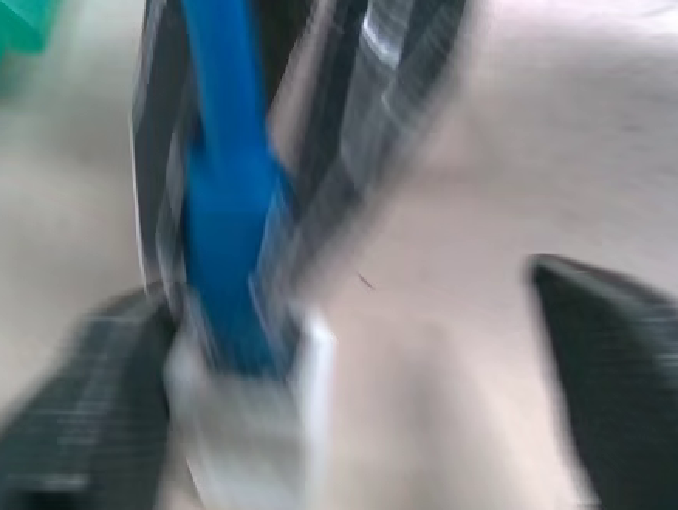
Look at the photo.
[INFO] the spot at (206, 318) distance from lens (centimeters): 8
[INFO] range the spot at (633, 192) to the spot at (206, 318) (centimeters): 13
[INFO] the spot at (352, 417) or the spot at (633, 192) in front: spot at (352, 417)
[INFO] the spot at (47, 84) depth from viewpoint (centimeters): 17
[INFO] farther from camera (the spot at (392, 437) vs the spot at (209, 365)): spot at (392, 437)
[INFO] line length the spot at (352, 417) to the spot at (209, 365) (centimeters): 4
